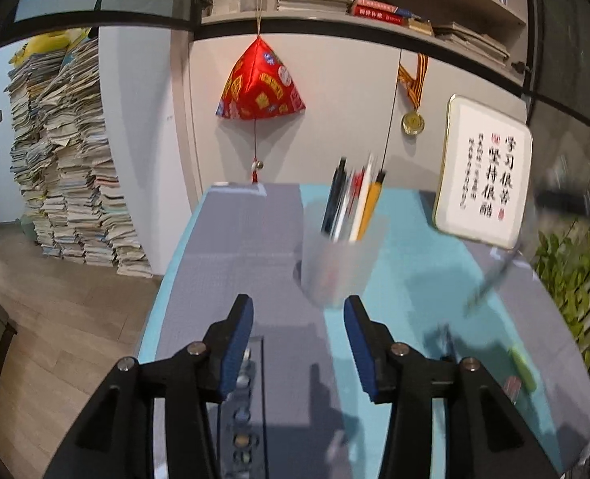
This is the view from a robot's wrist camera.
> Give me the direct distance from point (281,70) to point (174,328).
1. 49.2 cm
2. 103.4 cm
1
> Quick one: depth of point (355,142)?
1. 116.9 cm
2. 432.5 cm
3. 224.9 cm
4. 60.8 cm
4
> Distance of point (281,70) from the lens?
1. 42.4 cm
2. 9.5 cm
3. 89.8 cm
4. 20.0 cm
1
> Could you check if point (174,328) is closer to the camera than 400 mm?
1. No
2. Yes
2
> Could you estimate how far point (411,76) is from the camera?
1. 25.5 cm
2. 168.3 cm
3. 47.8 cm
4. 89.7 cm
3
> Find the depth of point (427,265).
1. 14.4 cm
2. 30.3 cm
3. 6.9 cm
2
